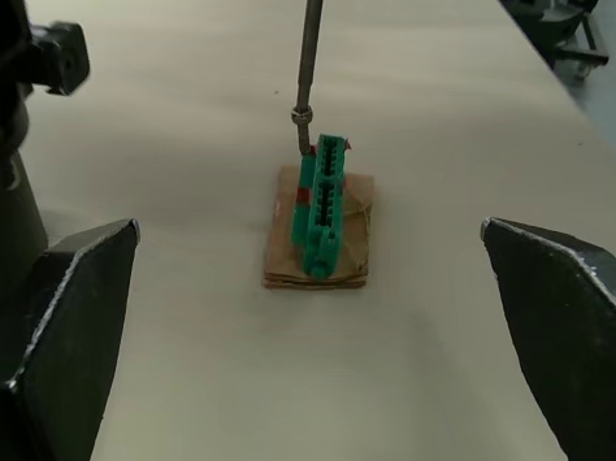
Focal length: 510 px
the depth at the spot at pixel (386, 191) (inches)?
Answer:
around 6.4 inches
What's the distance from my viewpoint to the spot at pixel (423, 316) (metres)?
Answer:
around 0.128 metres
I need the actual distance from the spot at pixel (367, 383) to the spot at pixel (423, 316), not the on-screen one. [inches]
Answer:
around 0.9 inches
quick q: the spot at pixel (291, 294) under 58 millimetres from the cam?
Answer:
no
